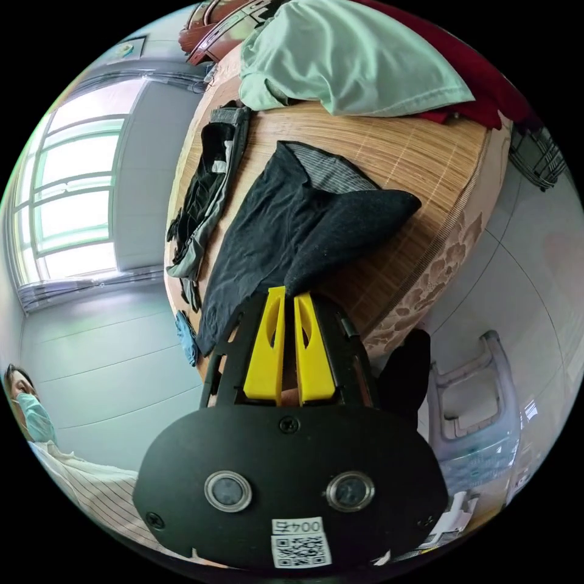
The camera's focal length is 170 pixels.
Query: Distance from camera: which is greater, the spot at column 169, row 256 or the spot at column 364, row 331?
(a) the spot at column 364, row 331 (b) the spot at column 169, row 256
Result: b
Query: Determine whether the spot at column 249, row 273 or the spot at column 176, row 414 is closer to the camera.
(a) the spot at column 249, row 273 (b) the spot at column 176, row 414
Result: a
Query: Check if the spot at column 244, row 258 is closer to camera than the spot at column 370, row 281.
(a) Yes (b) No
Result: b
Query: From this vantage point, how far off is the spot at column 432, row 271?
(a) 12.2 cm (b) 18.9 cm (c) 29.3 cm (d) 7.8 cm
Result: b
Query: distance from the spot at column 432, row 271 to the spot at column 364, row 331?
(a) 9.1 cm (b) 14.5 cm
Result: b
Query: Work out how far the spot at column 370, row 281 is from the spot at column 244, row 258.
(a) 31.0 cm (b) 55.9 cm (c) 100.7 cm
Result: a
